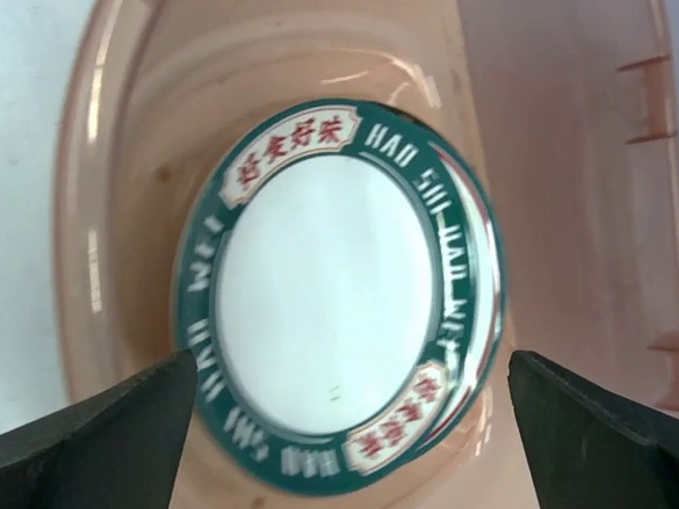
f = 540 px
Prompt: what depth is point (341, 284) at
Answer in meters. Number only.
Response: 0.314

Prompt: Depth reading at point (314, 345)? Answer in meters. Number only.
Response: 0.302

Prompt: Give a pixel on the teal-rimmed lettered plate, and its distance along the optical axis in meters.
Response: (340, 283), 0.314 meters

